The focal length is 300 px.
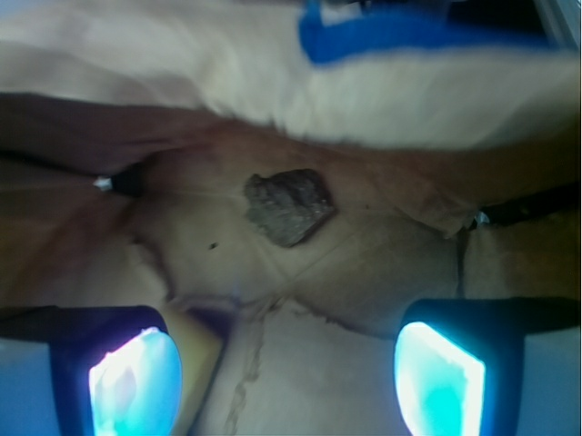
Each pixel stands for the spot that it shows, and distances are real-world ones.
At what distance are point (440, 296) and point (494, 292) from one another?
0.021m

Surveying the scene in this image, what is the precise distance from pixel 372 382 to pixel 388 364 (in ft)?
0.033

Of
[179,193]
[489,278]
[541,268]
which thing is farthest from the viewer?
[179,193]

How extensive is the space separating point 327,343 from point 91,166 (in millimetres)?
108

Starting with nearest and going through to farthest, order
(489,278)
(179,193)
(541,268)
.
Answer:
(541,268), (489,278), (179,193)

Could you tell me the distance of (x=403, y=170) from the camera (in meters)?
0.125

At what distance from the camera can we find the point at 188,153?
0.448 ft

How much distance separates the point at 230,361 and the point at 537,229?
0.124 metres

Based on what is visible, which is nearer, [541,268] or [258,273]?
[541,268]

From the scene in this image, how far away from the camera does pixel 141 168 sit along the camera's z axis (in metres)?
0.138

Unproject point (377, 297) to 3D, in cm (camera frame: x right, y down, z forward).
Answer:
(4.3, 3.2, 12.6)

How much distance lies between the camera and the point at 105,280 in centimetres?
13.6

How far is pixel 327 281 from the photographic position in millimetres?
131

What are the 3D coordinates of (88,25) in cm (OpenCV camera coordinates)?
(-2.7, -2.8, 3.9)

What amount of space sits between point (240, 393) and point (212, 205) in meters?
0.083

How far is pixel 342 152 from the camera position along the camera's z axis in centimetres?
13.2

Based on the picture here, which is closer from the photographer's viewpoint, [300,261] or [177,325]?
[177,325]

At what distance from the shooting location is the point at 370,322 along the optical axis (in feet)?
0.409

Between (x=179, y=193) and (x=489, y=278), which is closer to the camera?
(x=489, y=278)

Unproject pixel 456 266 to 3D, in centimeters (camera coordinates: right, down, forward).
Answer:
(7.9, 2.0, 12.9)

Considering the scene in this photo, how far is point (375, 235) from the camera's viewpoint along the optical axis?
0.454ft

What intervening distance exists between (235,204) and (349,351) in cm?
8.2

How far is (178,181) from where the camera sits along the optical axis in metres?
0.143
